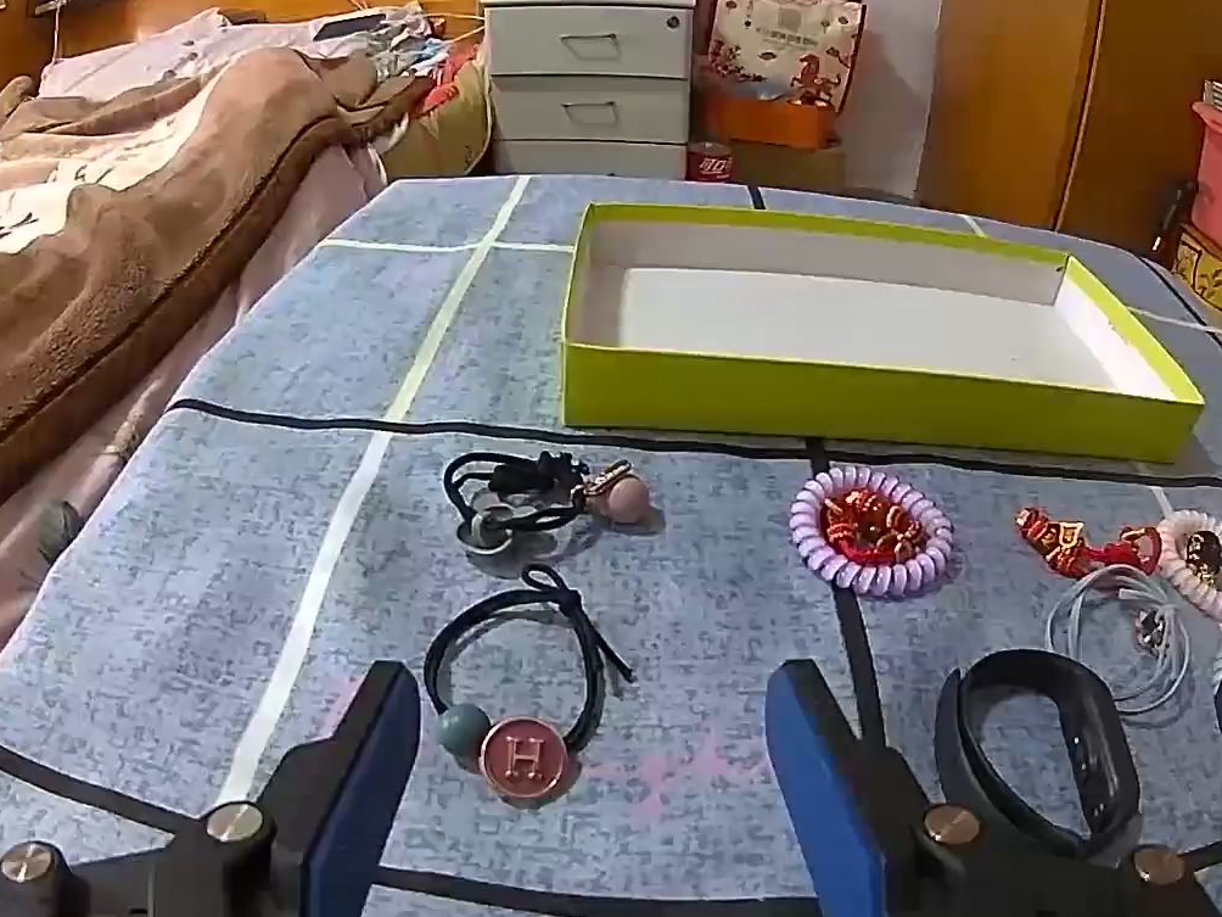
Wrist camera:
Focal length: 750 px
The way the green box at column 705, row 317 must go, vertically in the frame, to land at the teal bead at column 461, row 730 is down.
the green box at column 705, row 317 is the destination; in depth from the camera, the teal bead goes farther
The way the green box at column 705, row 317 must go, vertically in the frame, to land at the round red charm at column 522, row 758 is down.
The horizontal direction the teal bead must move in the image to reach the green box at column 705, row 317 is right.
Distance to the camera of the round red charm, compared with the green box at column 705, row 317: closer.
